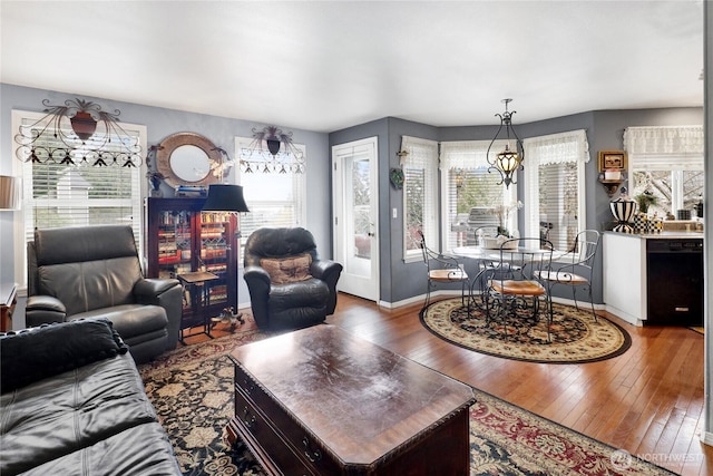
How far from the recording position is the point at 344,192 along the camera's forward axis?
17.3 ft

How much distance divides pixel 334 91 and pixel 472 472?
3.26 m

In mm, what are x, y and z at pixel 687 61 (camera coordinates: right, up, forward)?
(2729, 1449, 2922)

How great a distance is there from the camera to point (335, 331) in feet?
7.64

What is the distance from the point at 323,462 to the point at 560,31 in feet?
9.41

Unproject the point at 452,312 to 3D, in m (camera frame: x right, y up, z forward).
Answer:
(1.16, -0.90, 4.28)

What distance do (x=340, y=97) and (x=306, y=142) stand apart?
1.61 meters

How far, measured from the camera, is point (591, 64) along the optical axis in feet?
9.57

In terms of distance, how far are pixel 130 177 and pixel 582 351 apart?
4784 millimetres

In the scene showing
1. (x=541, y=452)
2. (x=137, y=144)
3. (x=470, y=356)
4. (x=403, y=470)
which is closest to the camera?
(x=403, y=470)

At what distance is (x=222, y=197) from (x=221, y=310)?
1357 millimetres

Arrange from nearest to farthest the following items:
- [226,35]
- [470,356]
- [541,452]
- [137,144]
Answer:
[541,452], [226,35], [470,356], [137,144]

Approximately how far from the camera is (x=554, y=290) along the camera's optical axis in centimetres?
479

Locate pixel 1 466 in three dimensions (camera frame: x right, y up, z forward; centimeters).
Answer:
(-111, -71, 111)

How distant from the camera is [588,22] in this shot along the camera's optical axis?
227cm

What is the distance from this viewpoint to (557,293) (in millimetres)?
4758

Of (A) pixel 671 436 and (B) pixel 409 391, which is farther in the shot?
(A) pixel 671 436

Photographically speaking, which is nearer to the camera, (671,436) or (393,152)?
(671,436)

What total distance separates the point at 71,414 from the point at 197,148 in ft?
11.1

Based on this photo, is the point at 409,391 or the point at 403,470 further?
the point at 409,391

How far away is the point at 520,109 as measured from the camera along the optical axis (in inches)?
167

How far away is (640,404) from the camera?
2271mm

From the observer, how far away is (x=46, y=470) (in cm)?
109
